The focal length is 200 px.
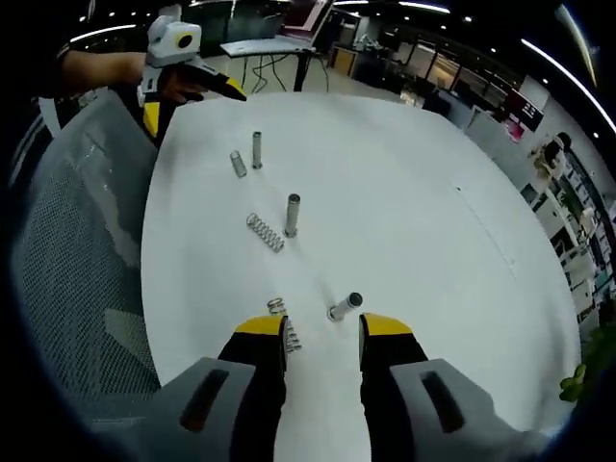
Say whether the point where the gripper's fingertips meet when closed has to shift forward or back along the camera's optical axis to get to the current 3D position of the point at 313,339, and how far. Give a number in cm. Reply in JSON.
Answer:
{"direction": "forward", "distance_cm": 4.2}

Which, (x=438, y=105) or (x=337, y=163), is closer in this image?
(x=337, y=163)

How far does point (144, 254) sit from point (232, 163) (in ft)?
0.598

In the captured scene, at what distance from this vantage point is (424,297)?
212mm

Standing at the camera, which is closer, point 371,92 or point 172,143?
point 172,143

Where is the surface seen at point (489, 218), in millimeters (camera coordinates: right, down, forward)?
(416, -23, 359)

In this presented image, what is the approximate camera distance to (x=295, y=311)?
18.1 cm

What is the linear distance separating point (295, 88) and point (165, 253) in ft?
2.743

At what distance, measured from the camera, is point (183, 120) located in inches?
13.83

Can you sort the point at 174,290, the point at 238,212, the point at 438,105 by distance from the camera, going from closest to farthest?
the point at 174,290
the point at 238,212
the point at 438,105

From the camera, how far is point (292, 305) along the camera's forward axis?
0.184m

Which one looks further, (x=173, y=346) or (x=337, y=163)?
(x=337, y=163)

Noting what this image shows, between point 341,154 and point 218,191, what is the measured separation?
8.60 inches

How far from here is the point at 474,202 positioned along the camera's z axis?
376 mm

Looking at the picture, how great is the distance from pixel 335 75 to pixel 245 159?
4910 millimetres

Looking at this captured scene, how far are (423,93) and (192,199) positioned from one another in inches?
217.94

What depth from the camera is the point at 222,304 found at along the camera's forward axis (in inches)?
6.66

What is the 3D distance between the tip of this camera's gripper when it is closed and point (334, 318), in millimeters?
62

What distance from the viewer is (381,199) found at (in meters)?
0.297

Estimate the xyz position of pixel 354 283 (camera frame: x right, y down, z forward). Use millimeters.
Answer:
(41, 60, 210)

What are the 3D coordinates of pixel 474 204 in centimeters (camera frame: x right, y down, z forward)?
(36.7, -5.4, 36.9)

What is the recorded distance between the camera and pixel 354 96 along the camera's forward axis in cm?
61.1

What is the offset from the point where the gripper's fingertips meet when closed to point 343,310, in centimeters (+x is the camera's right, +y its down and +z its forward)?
(1.9, 0.8, 3.6)

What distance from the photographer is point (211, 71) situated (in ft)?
0.696

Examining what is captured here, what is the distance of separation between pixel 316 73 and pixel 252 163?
14.936ft

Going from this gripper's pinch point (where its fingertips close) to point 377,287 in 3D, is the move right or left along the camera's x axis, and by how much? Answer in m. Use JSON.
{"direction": "right", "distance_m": 0.064}

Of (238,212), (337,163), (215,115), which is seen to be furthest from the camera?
(215,115)
